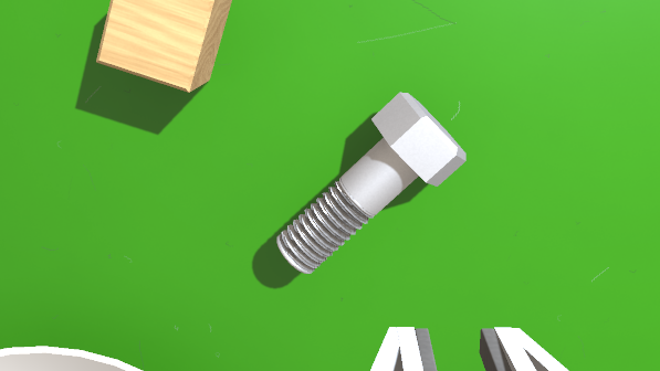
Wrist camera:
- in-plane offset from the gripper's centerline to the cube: left: 8 centimetres; up: 5 centimetres
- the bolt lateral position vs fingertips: left: 1 centimetre
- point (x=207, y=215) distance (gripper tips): 16 centimetres
